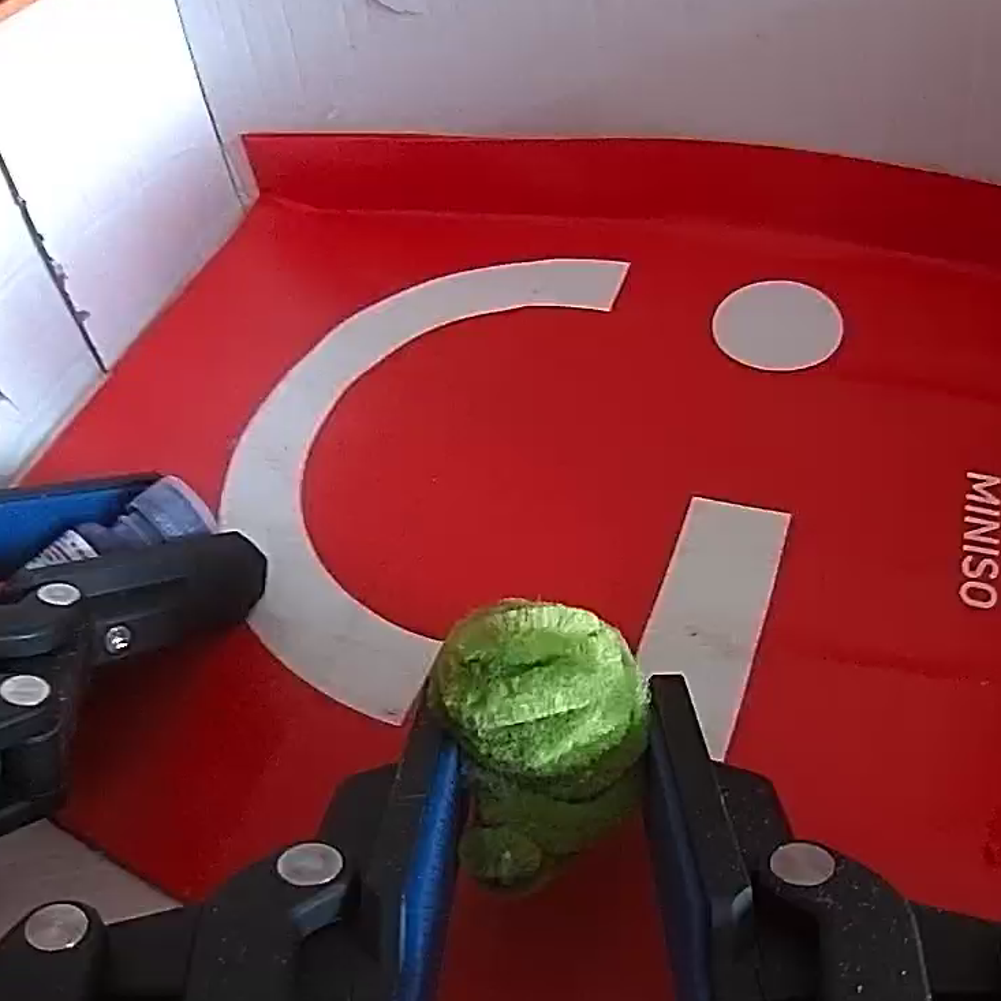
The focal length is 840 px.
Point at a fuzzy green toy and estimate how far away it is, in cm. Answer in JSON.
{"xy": [536, 686], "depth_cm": 9.6}
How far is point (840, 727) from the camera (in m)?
0.133
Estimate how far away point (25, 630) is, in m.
0.104
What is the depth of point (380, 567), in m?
0.170
